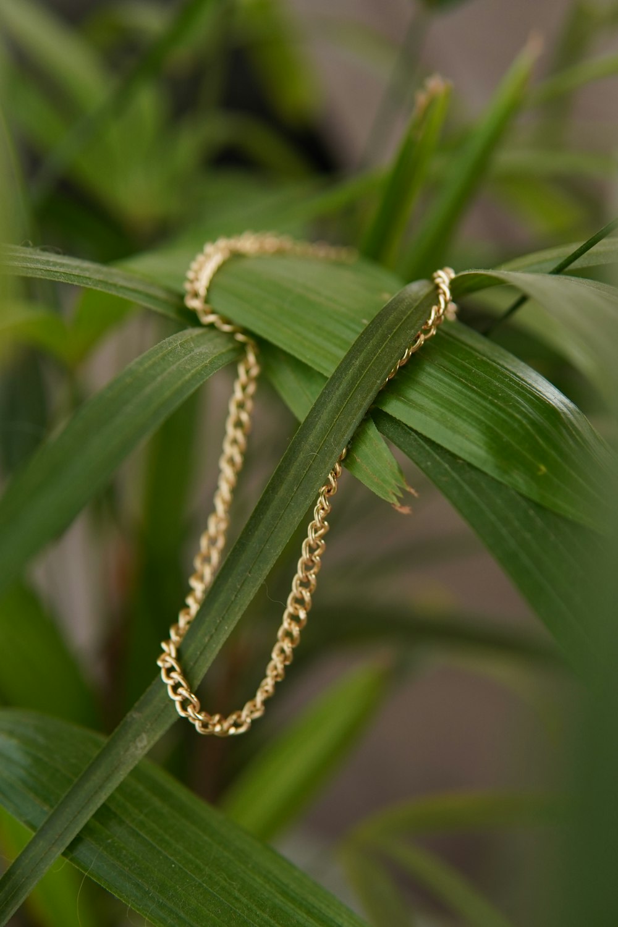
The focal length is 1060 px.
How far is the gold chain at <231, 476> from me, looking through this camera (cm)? 19.2 cm.
